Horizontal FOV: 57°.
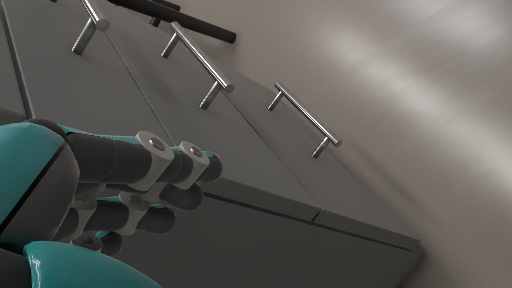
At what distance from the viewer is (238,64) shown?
109.6 cm

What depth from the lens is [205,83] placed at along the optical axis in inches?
24.68

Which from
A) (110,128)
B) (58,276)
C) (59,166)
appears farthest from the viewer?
(110,128)

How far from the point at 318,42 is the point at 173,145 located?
2.048 feet

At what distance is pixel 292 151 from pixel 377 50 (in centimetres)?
33.2

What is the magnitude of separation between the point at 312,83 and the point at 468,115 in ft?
1.029

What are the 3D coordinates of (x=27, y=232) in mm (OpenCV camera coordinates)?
(-30, 12, 62)

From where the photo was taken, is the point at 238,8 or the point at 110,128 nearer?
the point at 110,128

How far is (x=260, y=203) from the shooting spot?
429mm

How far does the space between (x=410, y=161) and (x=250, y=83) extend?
304 millimetres

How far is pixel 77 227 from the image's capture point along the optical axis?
0.117 metres

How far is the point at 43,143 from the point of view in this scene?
0.077 meters

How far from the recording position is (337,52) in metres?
0.900

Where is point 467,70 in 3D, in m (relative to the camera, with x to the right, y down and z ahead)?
(0.319, -0.111, 0.714)

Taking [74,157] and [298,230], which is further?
[298,230]

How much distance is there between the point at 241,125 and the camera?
22.11 inches

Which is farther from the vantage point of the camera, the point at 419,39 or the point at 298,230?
the point at 419,39

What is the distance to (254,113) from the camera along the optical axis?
0.660 metres

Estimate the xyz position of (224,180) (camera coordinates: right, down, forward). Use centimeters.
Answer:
(-2.6, 3.0, 38.9)

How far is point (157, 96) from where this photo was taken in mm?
457

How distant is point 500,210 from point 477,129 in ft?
0.396

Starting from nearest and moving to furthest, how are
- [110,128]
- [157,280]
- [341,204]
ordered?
1. [110,128]
2. [157,280]
3. [341,204]

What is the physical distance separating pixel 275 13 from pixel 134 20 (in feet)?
1.478
